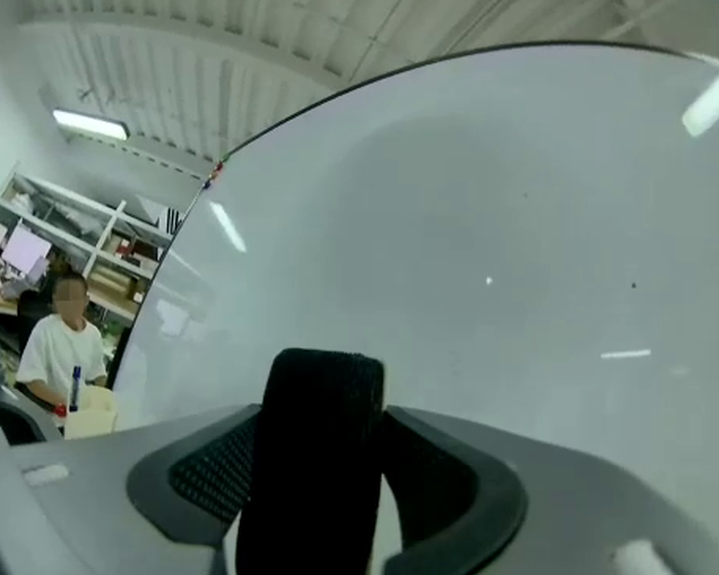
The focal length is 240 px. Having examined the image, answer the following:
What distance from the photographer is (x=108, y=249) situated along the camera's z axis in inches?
72.58

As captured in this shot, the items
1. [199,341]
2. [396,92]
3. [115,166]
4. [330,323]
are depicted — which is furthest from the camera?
[115,166]

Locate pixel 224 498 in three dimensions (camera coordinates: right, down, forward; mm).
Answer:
(-47, 80, 62)

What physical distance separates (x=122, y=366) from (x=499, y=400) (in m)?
0.67

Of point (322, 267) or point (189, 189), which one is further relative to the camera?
point (189, 189)

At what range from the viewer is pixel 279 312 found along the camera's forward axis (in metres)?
0.22

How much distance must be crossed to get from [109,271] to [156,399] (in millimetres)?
2725

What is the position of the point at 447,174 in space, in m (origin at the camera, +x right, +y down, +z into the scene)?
(0.084, -0.105, 0.208)

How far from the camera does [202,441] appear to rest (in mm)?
57

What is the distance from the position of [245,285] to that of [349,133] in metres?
0.27

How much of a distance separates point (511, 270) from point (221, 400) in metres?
0.27

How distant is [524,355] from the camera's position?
0.12m

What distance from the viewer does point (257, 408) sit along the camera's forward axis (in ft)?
0.32

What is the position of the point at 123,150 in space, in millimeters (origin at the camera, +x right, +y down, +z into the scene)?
(-3480, -2131, 2249)

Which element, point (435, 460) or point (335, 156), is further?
point (335, 156)

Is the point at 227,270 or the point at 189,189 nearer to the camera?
the point at 227,270

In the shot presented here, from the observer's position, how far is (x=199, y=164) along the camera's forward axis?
2721mm

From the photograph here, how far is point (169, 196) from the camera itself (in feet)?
9.48

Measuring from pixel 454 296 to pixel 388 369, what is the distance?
0.215 feet

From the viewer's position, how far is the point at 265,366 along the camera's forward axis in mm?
196

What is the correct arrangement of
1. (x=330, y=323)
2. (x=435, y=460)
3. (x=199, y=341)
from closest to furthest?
1. (x=435, y=460)
2. (x=330, y=323)
3. (x=199, y=341)

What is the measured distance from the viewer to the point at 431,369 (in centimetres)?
14.4

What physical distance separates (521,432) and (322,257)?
20.4 cm
